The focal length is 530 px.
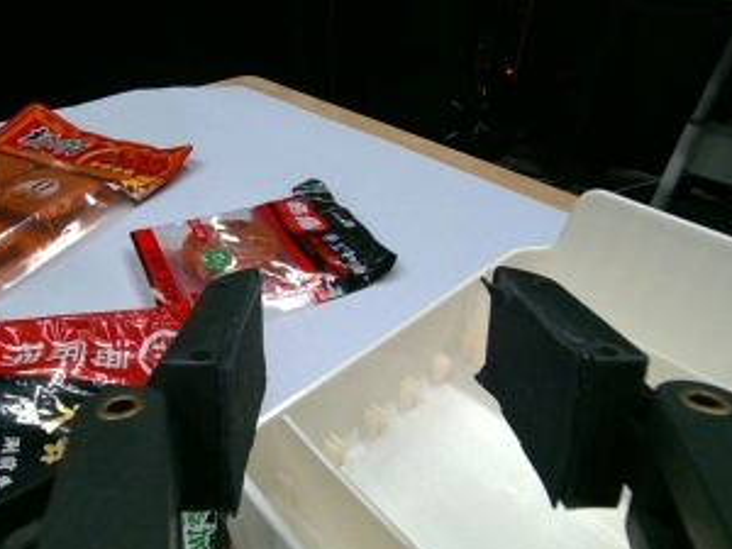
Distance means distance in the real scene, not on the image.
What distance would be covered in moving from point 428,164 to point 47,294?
1.105ft

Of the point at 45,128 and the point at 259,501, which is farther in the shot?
the point at 45,128

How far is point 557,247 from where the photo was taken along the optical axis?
0.30 metres

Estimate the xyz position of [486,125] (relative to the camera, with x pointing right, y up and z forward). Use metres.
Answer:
(0.451, 0.562, 2.027)

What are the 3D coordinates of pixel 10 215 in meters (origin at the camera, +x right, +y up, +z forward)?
(-0.243, 0.040, 0.346)

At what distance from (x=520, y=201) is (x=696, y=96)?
1.69 m

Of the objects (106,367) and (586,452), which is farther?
(106,367)

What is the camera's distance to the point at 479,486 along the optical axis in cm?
23.6

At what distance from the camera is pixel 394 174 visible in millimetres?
479

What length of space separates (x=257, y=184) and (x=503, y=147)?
1.89 meters

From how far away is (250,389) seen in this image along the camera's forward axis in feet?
0.28

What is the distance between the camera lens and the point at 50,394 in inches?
8.86

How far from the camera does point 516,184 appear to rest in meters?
0.51

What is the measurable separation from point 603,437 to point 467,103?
6.349 ft

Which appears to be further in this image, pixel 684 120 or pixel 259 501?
pixel 684 120

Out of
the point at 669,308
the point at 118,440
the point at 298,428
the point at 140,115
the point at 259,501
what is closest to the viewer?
the point at 118,440

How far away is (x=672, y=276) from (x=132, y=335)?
265 millimetres

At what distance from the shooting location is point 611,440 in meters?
0.07

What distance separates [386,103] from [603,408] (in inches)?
67.87

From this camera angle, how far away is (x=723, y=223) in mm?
1815

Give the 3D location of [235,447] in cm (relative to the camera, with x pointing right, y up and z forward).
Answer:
(-1.9, -2.5, 7.5)

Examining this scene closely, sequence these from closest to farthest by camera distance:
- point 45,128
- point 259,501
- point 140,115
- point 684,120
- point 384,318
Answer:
point 259,501, point 384,318, point 45,128, point 140,115, point 684,120

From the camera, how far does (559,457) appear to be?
0.08m
